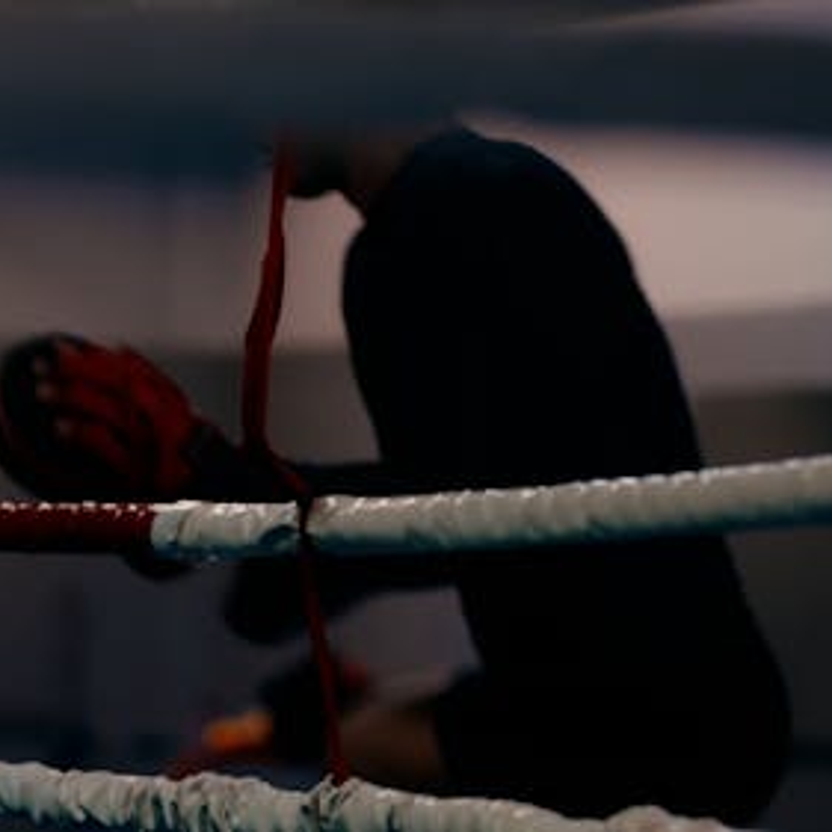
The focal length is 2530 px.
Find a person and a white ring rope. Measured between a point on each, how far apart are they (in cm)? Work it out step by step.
Person: at (469, 410), depth ≈ 291.6 cm
White ring rope: at (267, 803), depth ≈ 234.6 cm
Gap in the image plane ≈ 44.1 cm
Depth gap = 291.6 - 234.6 = 57.0 cm
Straight-line distance = √(gap in the image plane² + depth gap²) = √(44.1² + 57.0²) = 72.1 cm
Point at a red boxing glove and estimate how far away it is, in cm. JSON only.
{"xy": [93, 421], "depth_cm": 278.0}
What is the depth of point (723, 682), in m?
2.90
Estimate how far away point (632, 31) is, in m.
1.78
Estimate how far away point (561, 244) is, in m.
2.90
